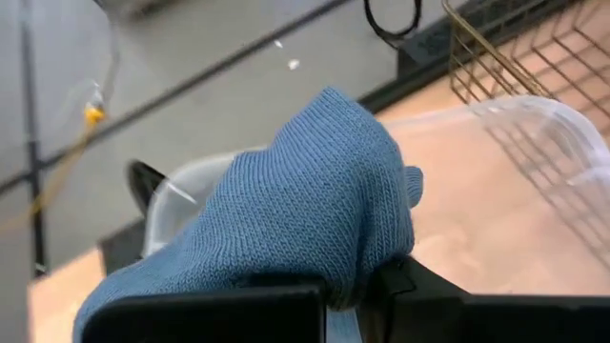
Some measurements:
Q1. Between the surface at [28, 172] and the surface at [467, 252], which is nearer the lens?
A. the surface at [467, 252] B. the surface at [28, 172]
A1. A

Q2. which one is more distant the surface at [39, 305] or the surface at [388, 26]
A. the surface at [388, 26] B. the surface at [39, 305]
A2. A

Q3. Estimate how far from the lens the surface at [303, 53] is.
A. 245 cm B. 402 cm C. 149 cm D. 91 cm
A3. C

Q4. What's the range from the camera to the surface at [306, 68]?
A. 145 cm B. 83 cm C. 47 cm
A4. A

Q5. what's the real distance the surface at [191, 63] to the surface at [39, 305]
A. 150 cm B. 213 cm C. 105 cm
A5. A

Q6. How far is the surface at [191, 63] from where the picture was taken?
A. 314 cm B. 161 cm
A6. B

